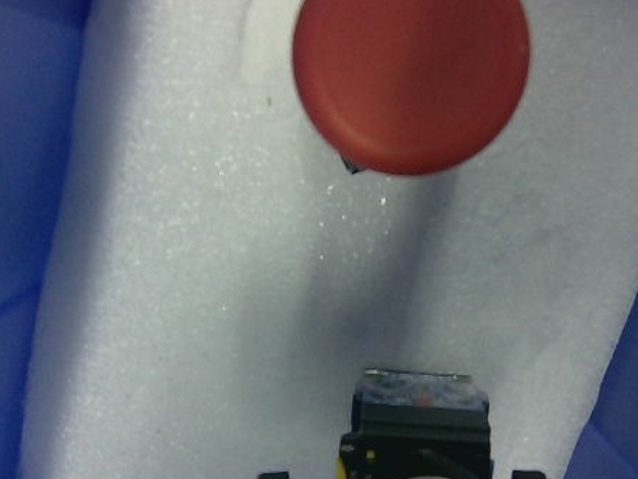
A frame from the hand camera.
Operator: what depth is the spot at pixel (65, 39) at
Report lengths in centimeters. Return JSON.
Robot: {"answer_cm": 17.1}
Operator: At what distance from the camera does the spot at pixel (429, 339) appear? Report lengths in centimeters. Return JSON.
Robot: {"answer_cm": 19.6}
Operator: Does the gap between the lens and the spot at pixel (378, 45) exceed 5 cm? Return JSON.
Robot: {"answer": true}
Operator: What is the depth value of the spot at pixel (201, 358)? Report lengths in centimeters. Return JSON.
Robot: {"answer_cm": 19.4}
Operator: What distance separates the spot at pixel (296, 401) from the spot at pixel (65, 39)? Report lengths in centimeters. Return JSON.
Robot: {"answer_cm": 11.6}
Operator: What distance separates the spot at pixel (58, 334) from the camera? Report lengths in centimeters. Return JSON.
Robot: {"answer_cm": 19.2}
